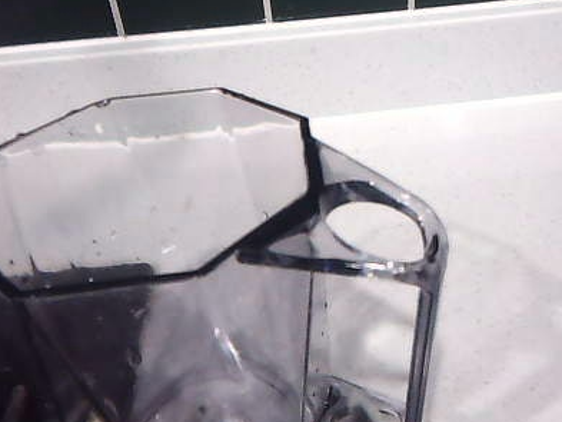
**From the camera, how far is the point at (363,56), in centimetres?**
34.1 centimetres

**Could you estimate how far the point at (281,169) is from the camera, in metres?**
0.176 metres

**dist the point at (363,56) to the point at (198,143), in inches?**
7.2 inches

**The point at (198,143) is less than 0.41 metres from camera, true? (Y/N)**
Y

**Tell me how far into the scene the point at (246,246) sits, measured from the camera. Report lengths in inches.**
4.7 inches

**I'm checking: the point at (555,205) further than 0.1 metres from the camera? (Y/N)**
Y

